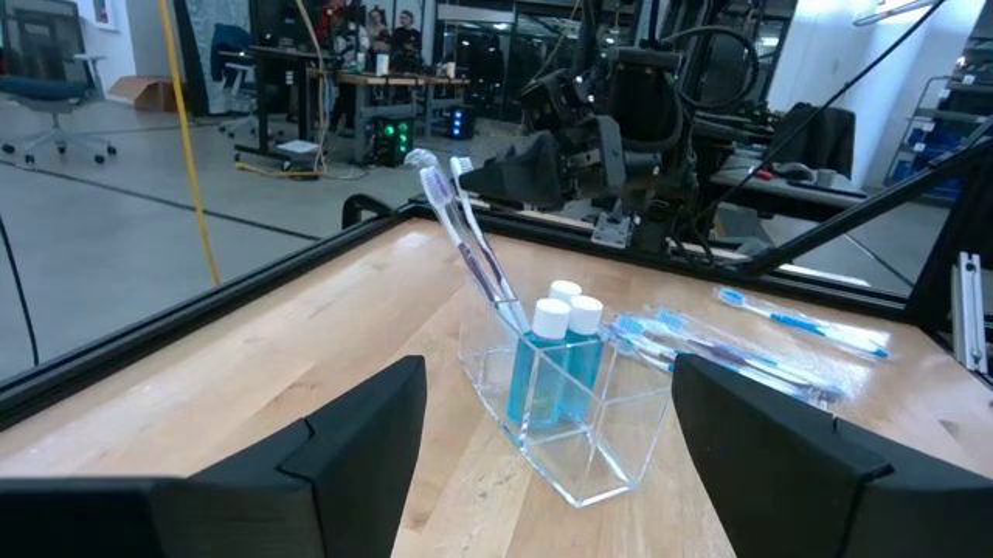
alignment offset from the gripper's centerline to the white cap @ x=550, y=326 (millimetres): 21 right, 82 down
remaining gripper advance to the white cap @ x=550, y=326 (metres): 0.202
